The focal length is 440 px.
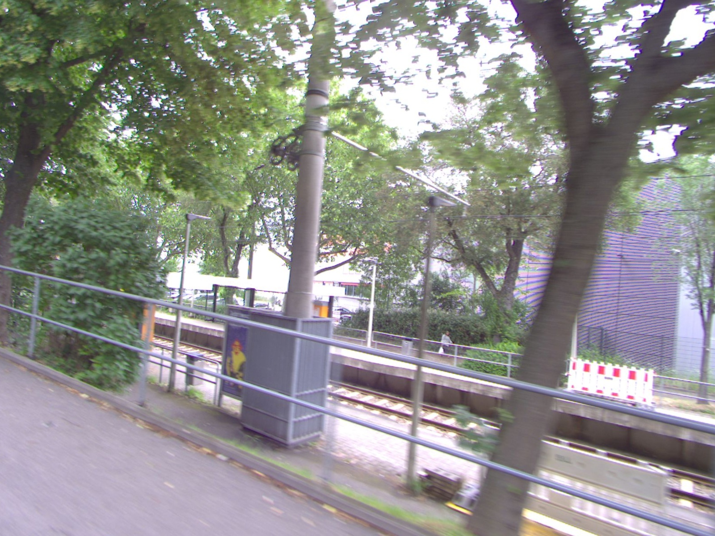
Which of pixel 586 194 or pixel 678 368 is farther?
pixel 678 368

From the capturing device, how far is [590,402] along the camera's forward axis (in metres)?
12.9

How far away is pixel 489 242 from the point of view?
894 inches

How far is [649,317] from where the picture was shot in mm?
26695

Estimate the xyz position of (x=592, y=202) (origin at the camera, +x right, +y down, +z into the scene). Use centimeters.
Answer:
(154, -41, 296)

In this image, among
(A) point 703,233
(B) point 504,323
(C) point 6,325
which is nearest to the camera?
(C) point 6,325

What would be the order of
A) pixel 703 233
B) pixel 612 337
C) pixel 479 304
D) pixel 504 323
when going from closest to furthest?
pixel 703 233, pixel 504 323, pixel 612 337, pixel 479 304

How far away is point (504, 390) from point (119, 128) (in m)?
12.6

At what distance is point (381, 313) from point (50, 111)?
1106 inches

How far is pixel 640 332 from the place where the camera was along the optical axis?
27069 millimetres

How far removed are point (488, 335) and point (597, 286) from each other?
2659 centimetres

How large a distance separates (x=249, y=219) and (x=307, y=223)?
28.1 metres

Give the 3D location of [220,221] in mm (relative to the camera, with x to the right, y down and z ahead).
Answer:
(-12143, -3932, 38616)

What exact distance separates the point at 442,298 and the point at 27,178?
31.3 metres

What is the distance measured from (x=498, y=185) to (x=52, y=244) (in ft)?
19.1

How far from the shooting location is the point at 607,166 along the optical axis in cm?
295

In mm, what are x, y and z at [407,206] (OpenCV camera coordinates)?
(2523, -2979, 22553)

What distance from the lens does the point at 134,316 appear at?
19.1 ft

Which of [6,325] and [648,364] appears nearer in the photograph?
[6,325]

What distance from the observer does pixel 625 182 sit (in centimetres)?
297

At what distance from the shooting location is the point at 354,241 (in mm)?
32299

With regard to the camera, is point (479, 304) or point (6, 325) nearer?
point (6, 325)

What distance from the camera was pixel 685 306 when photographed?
2543 centimetres
